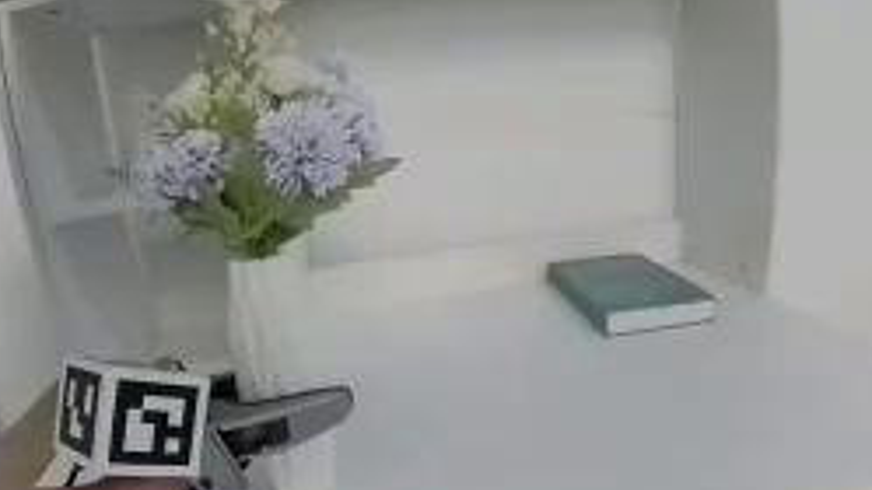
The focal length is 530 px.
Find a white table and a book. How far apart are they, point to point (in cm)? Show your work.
White table: at (730, 404), depth ~ 51.9 cm
Book: at (632, 288), depth ~ 74.4 cm
Gap in the image plane ~ 13.3 cm
Depth gap = 74.4 - 51.9 = 22.5 cm
Straight-line distance = sqrt(gap in the image plane**2 + depth gap**2) = sqrt(13.3**2 + 22.5**2) = 26.1 cm
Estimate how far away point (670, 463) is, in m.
0.447
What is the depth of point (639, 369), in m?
0.604
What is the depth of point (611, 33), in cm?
82.2
